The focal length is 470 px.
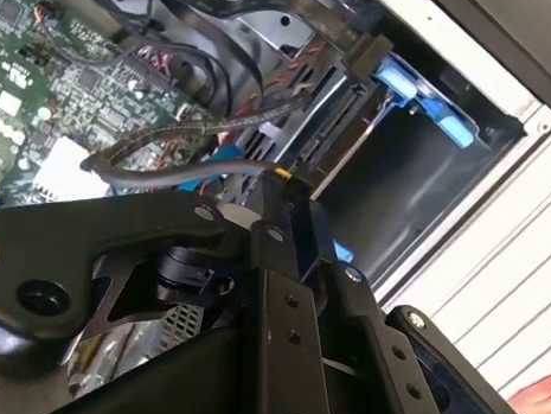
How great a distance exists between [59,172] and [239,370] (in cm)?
29.5

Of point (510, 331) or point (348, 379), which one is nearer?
point (348, 379)

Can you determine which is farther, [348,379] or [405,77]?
[405,77]

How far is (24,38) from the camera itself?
304 millimetres

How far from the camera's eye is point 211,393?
7.3cm

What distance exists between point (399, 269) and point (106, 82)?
0.229m

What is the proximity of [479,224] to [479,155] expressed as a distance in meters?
0.183

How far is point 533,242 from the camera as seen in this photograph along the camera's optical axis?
37.4 centimetres

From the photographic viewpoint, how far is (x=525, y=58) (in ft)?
0.561

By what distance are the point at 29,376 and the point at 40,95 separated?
29.6cm

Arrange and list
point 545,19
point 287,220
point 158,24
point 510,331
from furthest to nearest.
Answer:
point 510,331
point 158,24
point 545,19
point 287,220

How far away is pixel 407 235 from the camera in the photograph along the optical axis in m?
0.220

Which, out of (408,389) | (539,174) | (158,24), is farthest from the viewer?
(539,174)

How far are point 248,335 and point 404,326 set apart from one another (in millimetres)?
48

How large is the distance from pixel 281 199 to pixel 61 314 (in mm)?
90

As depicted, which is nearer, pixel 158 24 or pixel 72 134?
pixel 158 24

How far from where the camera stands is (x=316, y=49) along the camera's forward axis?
0.787ft

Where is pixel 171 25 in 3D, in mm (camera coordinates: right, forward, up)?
(-68, 309, 118)

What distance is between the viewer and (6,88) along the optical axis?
0.314 m

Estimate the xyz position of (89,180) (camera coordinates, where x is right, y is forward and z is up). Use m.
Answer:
(-0.132, 0.333, 0.018)

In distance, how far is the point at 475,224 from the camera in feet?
1.207

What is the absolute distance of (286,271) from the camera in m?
0.109

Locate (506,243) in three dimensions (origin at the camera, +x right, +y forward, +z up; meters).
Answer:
(0.184, 0.374, -0.029)
